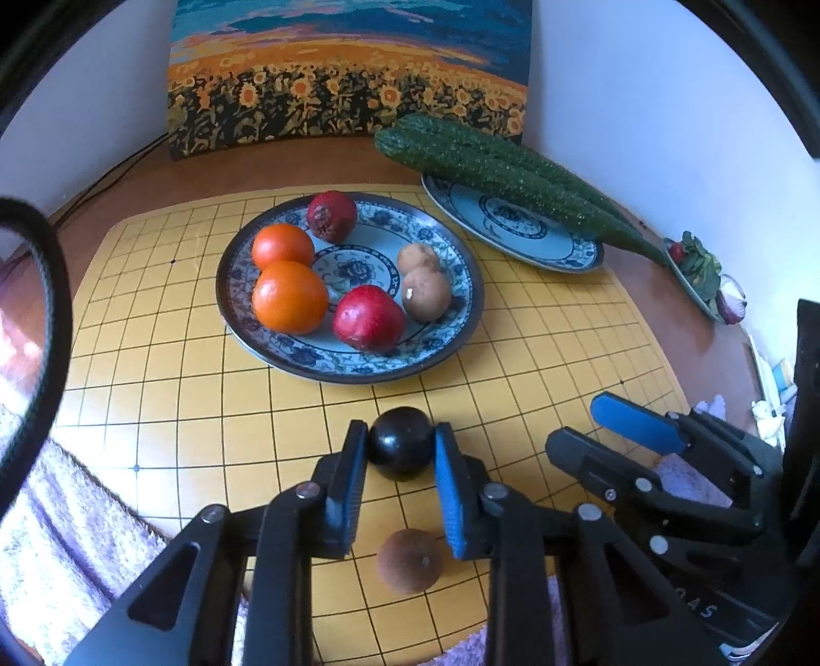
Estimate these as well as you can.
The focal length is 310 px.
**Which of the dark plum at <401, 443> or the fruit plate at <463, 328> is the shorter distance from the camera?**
The dark plum.

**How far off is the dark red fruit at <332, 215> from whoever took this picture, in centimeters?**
~17 centimeters.

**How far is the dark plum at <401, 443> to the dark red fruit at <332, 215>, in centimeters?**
~13 centimeters.

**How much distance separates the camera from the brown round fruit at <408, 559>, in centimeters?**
~9 centimeters.

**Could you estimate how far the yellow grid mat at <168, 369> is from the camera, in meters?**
~0.13 meters.

